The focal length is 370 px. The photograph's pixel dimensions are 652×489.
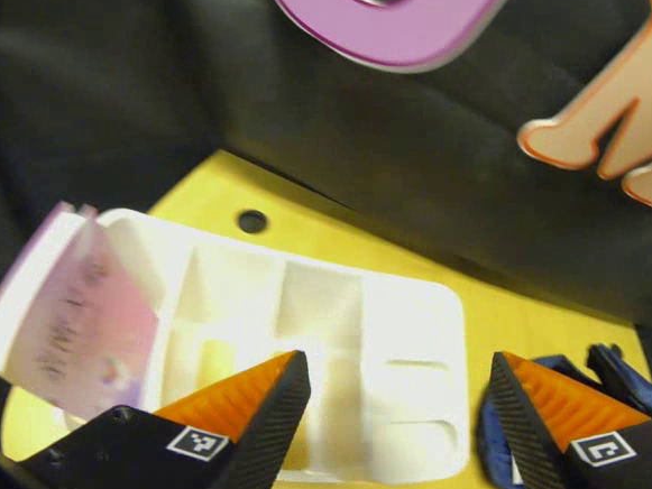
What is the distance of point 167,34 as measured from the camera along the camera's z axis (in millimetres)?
379

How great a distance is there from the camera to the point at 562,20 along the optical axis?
0.704 ft

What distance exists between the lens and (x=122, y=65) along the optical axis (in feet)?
1.335

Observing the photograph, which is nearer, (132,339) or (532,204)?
(132,339)

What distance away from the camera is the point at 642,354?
617 millimetres

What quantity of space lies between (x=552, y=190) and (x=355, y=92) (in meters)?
0.286

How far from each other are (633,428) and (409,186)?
0.455 meters

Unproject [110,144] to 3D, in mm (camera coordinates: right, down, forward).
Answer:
(-380, -173, 514)

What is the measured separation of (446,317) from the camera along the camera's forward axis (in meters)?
0.339

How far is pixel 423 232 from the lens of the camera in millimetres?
570

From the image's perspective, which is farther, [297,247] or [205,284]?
[297,247]

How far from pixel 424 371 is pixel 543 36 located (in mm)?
382

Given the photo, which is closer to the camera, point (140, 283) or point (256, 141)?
point (140, 283)

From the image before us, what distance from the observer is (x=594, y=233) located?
42.6cm

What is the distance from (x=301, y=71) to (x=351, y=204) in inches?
10.43

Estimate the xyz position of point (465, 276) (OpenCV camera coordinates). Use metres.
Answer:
(0.256, 0.073, 0.633)

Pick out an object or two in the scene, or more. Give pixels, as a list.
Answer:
- white plastic bookshelf (352, 358)

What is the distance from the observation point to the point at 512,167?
381 mm
